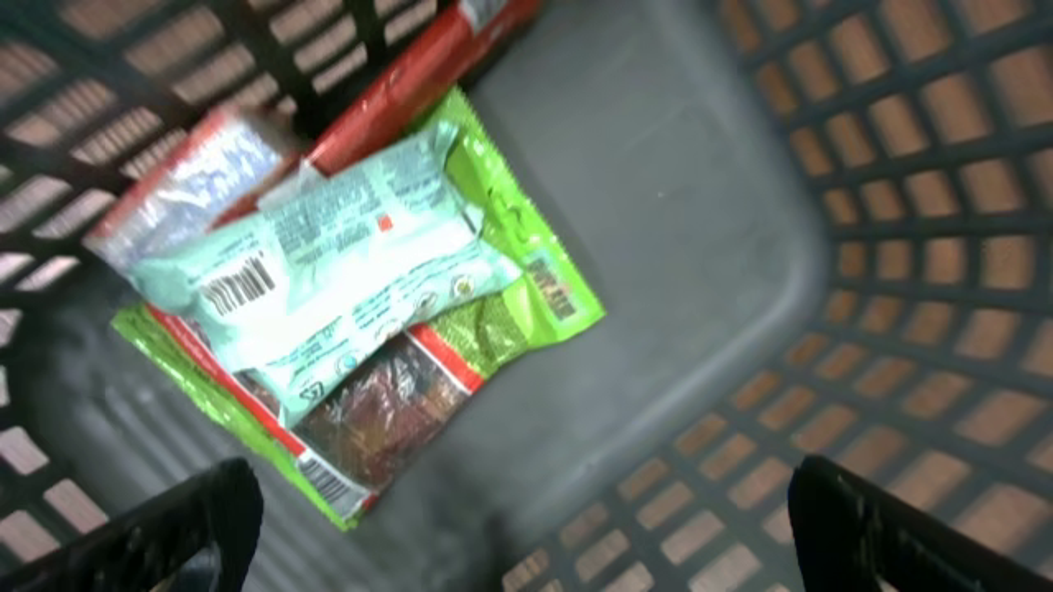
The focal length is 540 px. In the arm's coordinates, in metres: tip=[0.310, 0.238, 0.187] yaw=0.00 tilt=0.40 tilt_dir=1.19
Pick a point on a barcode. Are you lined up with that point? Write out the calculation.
Barcode: at (241, 285)
Going straight down, the gripper lands at: (473, 342)
Error right in the image ≈ -0.084 m
Error up in the image ≈ 0.029 m
Image right, in the arm's axes = (cos(yaw), sin(yaw)) = (cos(0.00), sin(0.00)) = (1.000, 0.000)
Image up, in the arm's axes = (-sin(yaw), cos(yaw)) = (0.000, 1.000)
Move = error right × image right + error up × image up = -0.084 × (1.000, 0.000) + 0.029 × (0.000, 1.000) = (-0.084, 0.029) m
Goal = tip + move = (0.310, 0.238) + (-0.084, 0.029) = (0.226, 0.267) m
Length of the move = √((-0.084)² + 0.029²) = 0.089 m
Lined up (within 0.02 m)? 0.089 ≥ 0.02, so no
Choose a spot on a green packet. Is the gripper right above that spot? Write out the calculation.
Green packet: at (512, 296)
Going straight down, the gripper lands at: (473, 342)
Error right in the image ≈ 0.019 m
Error up in the image ≈ 0.021 m
Image right, in the arm's axes = (cos(yaw), sin(yaw)) = (cos(0.00), sin(0.00)) = (1.000, 0.000)
Image up, in the arm's axes = (-sin(yaw), cos(yaw)) = (0.000, 1.000)
Move = error right × image right + error up × image up = 0.019 × (1.000, 0.000) + 0.021 × (0.000, 1.000) = (0.019, 0.021) m
Goal = tip + move = (0.310, 0.238) + (0.019, 0.021) = (0.329, 0.259) m
Length of the move = √(0.019² + 0.021²) = 0.028 m
Lined up (within 0.02 m)? 0.028 ≥ 0.02, so no
